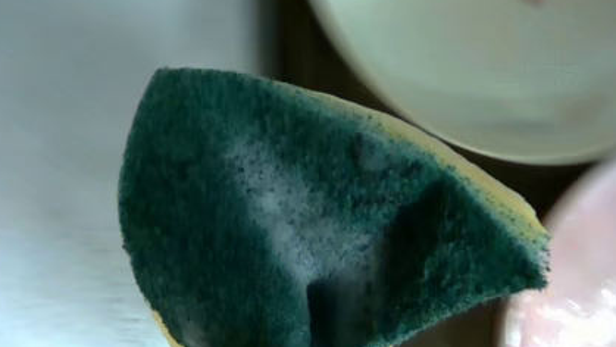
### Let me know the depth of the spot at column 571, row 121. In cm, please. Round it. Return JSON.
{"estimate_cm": 19}

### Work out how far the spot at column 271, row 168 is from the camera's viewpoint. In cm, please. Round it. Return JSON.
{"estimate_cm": 7}

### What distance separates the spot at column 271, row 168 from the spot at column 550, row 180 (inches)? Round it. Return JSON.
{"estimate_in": 6}

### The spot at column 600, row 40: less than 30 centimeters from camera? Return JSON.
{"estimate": true}

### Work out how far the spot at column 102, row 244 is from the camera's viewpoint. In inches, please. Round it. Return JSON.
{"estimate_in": 7}

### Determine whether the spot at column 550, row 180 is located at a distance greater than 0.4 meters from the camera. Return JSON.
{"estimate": false}

